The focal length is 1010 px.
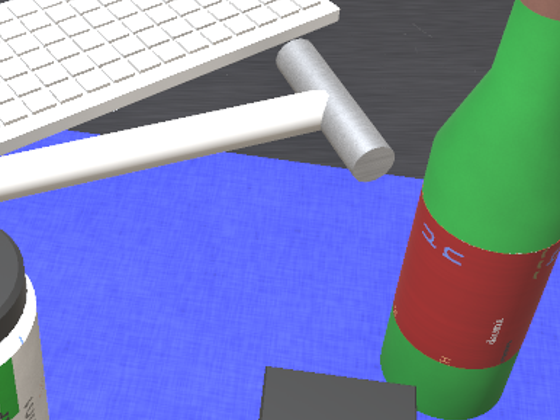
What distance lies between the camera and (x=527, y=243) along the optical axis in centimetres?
40.7

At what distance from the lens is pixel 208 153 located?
1.948ft

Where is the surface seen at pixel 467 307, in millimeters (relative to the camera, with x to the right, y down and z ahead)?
(77, 40, 435)

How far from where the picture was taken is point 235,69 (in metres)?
0.668

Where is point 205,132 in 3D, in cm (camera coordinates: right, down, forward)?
(-4.3, -4.5, 58.6)

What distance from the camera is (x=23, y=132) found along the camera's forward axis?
587mm

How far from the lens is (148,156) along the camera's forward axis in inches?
22.65

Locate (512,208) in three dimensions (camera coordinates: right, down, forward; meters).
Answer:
(0.087, -0.001, 0.393)

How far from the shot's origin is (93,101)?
2.003 ft

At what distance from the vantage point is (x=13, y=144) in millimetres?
587

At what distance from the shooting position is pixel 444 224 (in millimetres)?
415

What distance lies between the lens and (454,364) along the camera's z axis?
1.515 feet
